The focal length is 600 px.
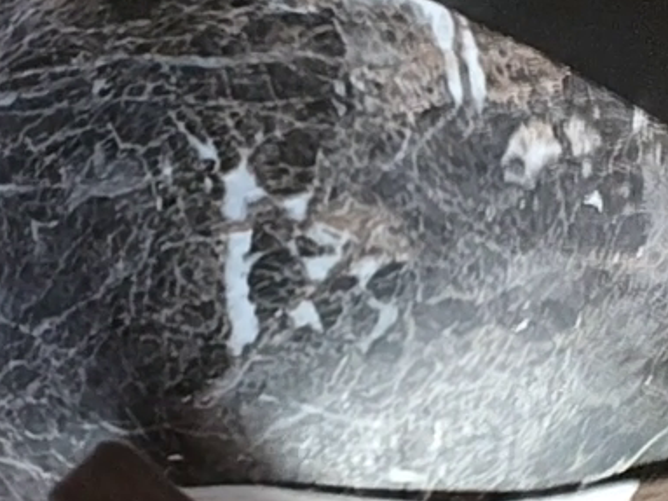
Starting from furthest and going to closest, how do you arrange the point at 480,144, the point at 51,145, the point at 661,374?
the point at 661,374 > the point at 480,144 > the point at 51,145

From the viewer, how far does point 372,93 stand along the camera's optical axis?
12.1 centimetres

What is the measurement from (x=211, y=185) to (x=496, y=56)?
0.07 meters

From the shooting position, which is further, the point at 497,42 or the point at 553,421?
the point at 553,421

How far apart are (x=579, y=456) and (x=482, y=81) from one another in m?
0.10

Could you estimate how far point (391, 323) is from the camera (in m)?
0.13

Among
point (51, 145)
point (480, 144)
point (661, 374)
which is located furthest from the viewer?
point (661, 374)

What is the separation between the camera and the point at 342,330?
5.06 inches

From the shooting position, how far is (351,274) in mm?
127

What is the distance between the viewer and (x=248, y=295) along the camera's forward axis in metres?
0.12

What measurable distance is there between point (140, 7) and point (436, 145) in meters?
0.07

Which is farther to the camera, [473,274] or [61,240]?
[473,274]

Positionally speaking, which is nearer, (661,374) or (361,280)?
(361,280)

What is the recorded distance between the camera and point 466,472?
0.469 feet

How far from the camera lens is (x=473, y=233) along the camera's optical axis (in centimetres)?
13.2

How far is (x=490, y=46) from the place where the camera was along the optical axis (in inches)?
4.95

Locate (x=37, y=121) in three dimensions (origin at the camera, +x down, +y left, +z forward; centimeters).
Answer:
(-2.6, 5.8, 10.6)

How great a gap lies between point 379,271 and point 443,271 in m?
0.01

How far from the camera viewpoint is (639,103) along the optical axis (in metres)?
0.13

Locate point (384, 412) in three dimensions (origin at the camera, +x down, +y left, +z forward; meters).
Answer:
(0.037, -0.012, 0.134)

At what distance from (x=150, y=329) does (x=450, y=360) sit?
68mm

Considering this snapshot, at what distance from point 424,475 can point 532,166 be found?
0.256 feet

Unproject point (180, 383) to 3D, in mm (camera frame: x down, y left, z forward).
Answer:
(28, 32, 122)
